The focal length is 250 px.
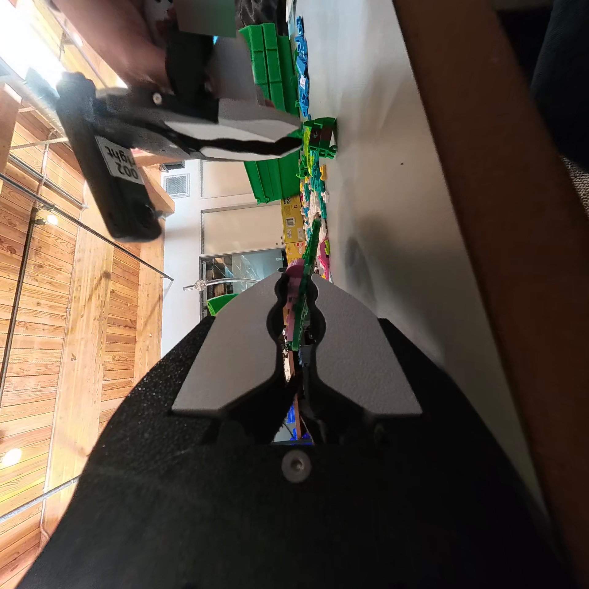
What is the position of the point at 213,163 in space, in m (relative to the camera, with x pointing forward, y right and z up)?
(4.970, -1.619, 2.644)

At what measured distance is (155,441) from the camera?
5.7 cm

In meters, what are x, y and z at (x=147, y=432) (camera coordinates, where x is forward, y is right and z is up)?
(0.058, -0.035, -0.033)

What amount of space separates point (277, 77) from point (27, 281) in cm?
336.6

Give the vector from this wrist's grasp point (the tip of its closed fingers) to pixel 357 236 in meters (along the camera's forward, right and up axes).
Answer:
(0.017, 0.040, 0.028)

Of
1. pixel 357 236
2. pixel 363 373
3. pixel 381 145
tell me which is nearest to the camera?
pixel 363 373

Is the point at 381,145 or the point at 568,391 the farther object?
the point at 381,145

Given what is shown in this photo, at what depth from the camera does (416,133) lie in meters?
0.078

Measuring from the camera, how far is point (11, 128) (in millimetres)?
2150

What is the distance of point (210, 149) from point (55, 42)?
5.043 m

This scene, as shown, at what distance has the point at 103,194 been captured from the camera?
7.68 inches

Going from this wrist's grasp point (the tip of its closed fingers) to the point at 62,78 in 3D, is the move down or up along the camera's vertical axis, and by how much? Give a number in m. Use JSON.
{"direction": "up", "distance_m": 0.150}

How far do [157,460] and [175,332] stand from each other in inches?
179.25

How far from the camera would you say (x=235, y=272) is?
4.456 metres

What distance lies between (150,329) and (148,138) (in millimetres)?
4539

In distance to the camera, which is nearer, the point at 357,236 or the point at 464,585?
the point at 464,585

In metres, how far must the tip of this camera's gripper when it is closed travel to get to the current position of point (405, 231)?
0.067

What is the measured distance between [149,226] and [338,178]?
0.168m

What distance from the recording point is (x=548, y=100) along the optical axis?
18.0cm

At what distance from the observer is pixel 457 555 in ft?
0.129

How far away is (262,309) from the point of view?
0.099m

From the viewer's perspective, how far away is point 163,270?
441.0cm

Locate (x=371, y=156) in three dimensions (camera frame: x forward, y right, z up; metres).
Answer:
(0.119, 0.037, 0.066)

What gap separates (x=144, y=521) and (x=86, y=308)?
3766mm

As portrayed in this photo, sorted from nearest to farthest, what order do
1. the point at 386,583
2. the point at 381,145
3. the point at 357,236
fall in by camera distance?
the point at 386,583 < the point at 381,145 < the point at 357,236

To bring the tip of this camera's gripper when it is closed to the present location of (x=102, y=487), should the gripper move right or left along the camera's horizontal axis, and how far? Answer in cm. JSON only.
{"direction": "left", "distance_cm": 3.9}

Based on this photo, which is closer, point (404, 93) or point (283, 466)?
point (283, 466)
